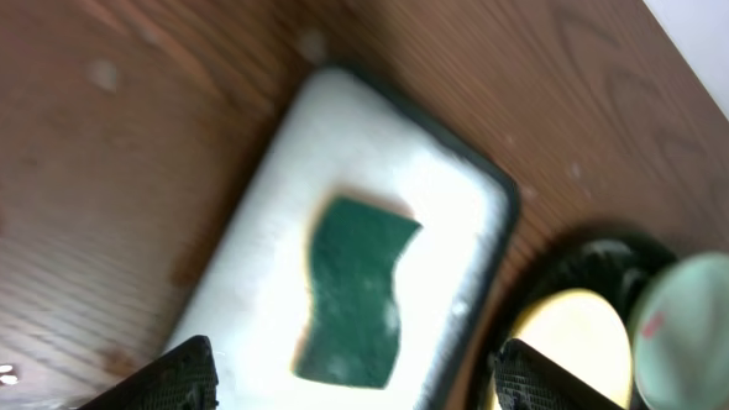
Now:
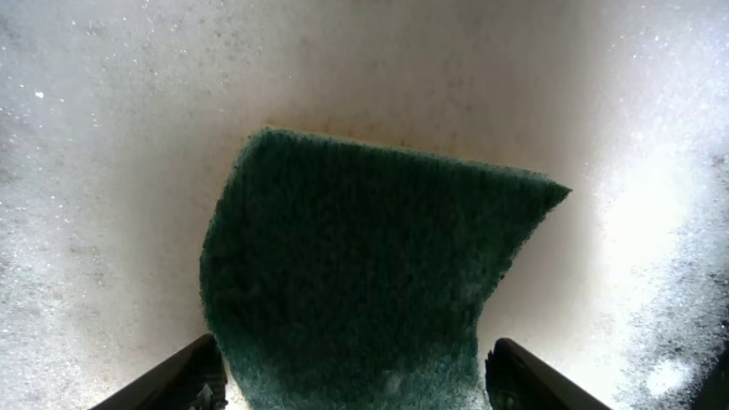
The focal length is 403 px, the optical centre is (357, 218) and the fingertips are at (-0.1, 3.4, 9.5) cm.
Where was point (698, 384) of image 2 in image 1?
[472, 312]
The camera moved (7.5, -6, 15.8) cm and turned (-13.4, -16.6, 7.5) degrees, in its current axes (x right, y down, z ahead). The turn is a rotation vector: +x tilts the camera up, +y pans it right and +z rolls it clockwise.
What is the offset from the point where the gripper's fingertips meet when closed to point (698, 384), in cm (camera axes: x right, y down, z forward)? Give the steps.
Match in image 1: (472, 312)
Lens distortion: small
Corrected for the turn = (472, 312) rotated by (13.4, 16.6, -7.5) degrees = (616, 196)
Parallax in y = 196 − 384 = -188 px
Pixels from centre = 196 − 218 = -22 px
Depth = (focal length × move down − pixels from centre × move ahead) ÷ parallax = (403 × (-6) − (-22) × 15.8) ÷ (-188) = (-2418 − (-347.6)) ÷ (-188) = -2070.4 ÷ (-188) = 11.0 cm
Right of the camera ≈ 9.5 cm
Down from the camera ≈ 4.6 cm
From the fingertips = (right, down, depth) − fingertips = (9.5, 4.6, 11.0) − (-0.1, 3.4, 9.5) = (9.6, 1.2, 1.5) cm
Between the fingers? no
